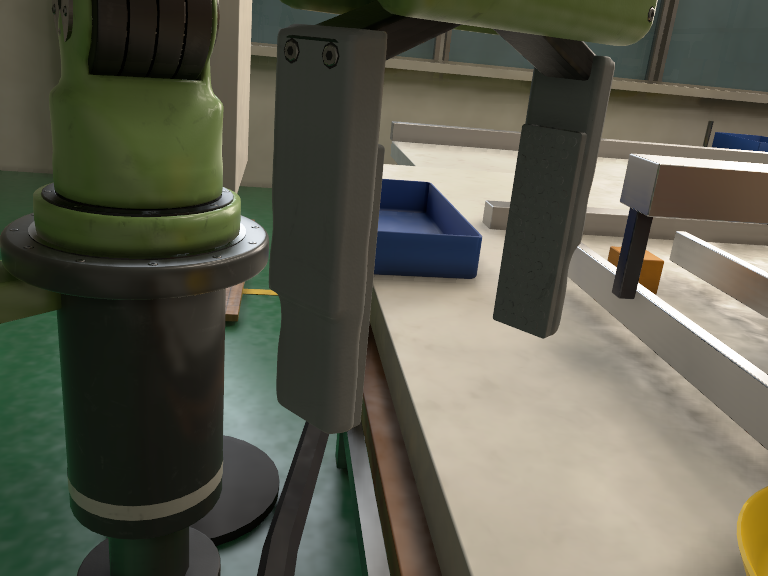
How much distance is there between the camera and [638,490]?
0.496 meters

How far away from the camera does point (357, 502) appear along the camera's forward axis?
4.782 feet

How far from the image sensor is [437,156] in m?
2.074

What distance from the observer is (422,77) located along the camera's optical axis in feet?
16.184

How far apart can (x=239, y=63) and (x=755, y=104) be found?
5.266 m

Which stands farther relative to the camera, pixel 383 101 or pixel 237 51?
pixel 383 101

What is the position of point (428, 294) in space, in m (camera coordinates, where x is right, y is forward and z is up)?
(0.055, 0.847, -0.008)

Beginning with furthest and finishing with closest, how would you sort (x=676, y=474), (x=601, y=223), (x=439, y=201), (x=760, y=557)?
1. (x=601, y=223)
2. (x=439, y=201)
3. (x=676, y=474)
4. (x=760, y=557)

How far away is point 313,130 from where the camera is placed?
145 millimetres

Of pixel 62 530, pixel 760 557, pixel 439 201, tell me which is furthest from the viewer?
pixel 62 530

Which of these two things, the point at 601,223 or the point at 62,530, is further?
the point at 62,530

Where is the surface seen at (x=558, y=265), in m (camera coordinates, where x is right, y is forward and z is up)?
(0.058, 0.228, 0.007)

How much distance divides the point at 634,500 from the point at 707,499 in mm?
56

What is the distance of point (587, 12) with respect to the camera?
6.71 inches

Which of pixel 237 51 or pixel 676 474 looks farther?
pixel 237 51

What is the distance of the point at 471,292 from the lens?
0.869 metres

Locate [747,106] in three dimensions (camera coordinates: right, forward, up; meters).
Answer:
(2.803, 5.323, 1.400)

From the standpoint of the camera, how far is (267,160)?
499.2 cm

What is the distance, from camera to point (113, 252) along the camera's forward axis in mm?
406

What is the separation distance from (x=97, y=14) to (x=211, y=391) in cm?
25.1

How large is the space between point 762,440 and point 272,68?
468.1cm

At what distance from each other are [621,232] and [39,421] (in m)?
1.610

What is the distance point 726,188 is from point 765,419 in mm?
229
